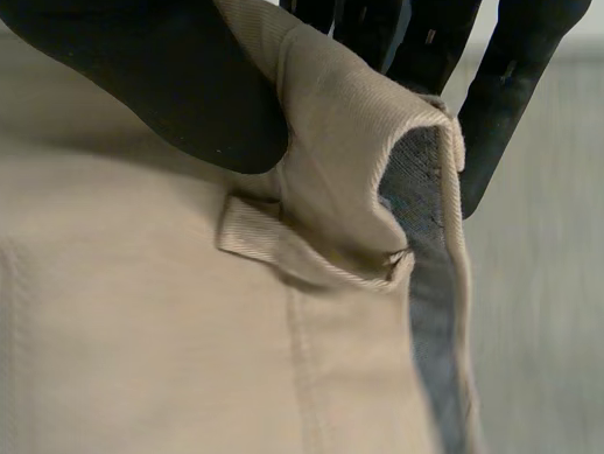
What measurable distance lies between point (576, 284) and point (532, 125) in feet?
0.911

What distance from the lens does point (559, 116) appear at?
2.347 ft

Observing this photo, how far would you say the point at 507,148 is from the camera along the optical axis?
71.3 centimetres

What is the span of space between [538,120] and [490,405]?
0.453 meters

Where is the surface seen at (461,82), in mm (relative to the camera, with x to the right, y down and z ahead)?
(288, -262, 813)

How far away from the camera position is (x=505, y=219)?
0.652m

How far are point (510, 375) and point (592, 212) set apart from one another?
0.843 feet

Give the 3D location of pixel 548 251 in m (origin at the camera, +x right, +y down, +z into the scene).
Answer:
(0.332, 0.033, 0.610)

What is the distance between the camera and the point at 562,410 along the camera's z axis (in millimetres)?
514

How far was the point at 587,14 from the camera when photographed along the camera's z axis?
2.333ft

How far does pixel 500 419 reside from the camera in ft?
1.732

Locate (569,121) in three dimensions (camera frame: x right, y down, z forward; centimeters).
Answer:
(42.3, -16.6, 70.5)

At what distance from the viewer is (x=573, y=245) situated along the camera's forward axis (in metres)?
0.604

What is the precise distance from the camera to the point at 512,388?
54.1 centimetres

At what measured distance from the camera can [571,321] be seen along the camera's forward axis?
1.829 feet
